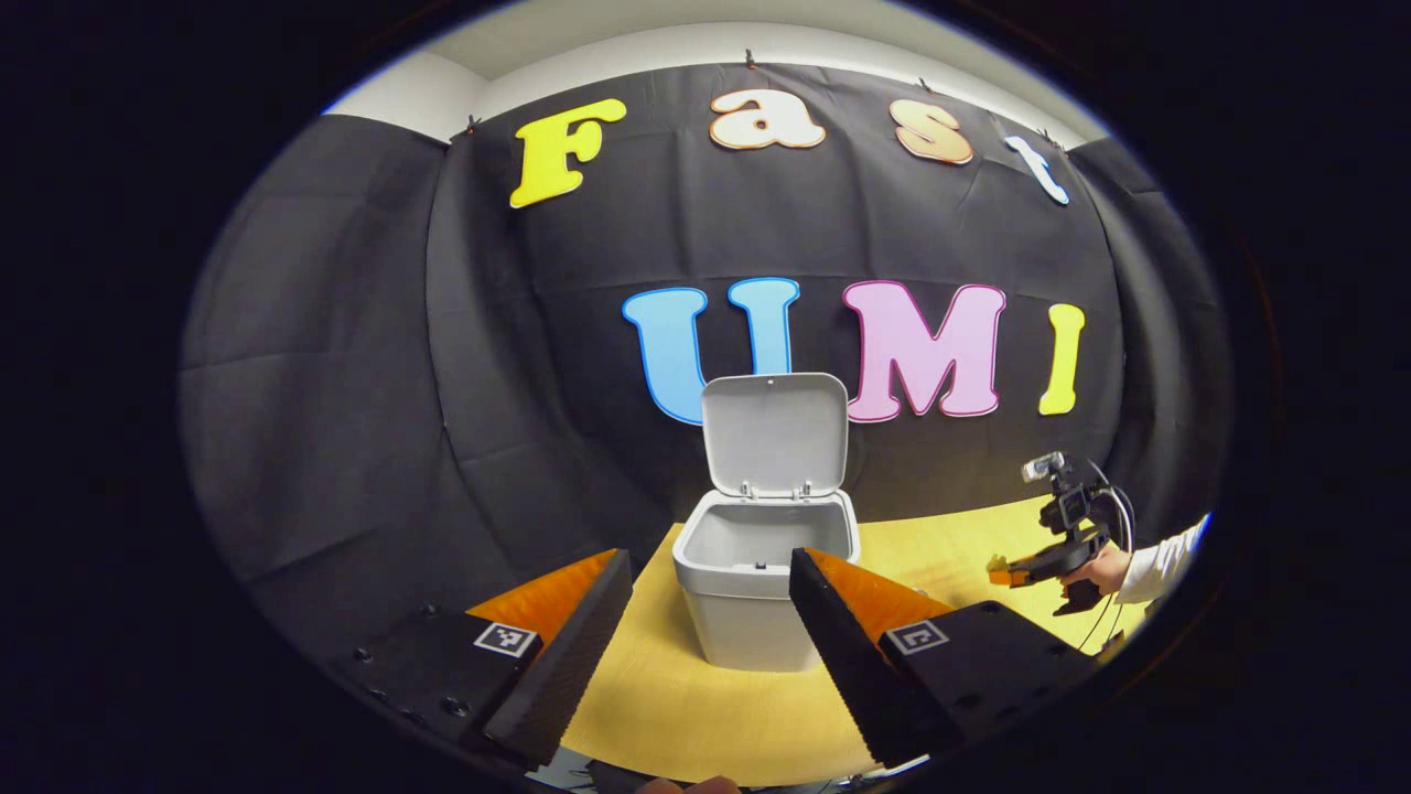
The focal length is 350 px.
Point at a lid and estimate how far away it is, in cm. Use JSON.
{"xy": [772, 415], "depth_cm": 46.3}
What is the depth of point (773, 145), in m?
0.501
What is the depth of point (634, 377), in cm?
70.0
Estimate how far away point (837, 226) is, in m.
0.551
